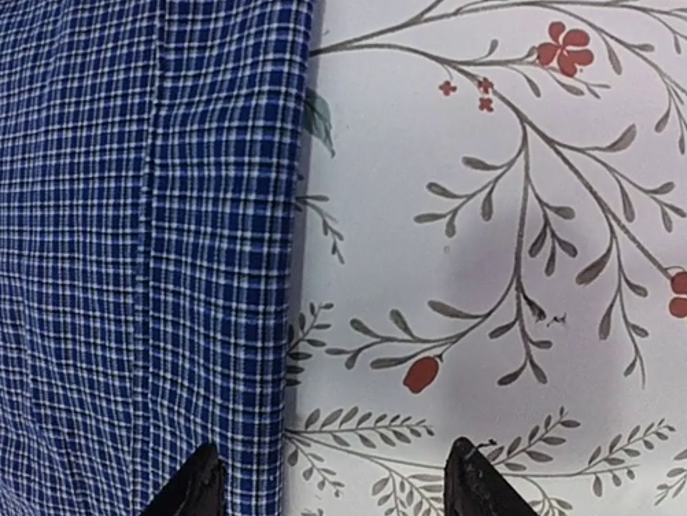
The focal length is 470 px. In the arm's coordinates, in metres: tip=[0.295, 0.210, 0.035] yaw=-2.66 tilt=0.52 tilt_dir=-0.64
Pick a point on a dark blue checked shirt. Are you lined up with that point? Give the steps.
Dark blue checked shirt: pixel (98, 54)
Where the gripper would land: (357, 417)
Gap right in the image: about -0.085 m
Gap up in the image: about 0.112 m
Image right, in the arm's axes = (cos(yaw), sin(yaw)) = (cos(-2.66), sin(-2.66)) = (-0.886, -0.463)
Image up, in the arm's axes = (-sin(yaw), cos(yaw)) = (0.463, -0.886)
Move = gap right * image right + gap up * image up = -0.085 * (-0.886, -0.463) + 0.112 * (0.463, -0.886) = (0.127, -0.060) m
Goal = tip + move = (0.295, 0.210) + (0.127, -0.060) = (0.422, 0.150) m
Distance to move = sqrt(0.127^2 + (-0.060)^2) = 0.140 m
Lined up (within 0.02 m)? 0.140 >= 0.02, so no
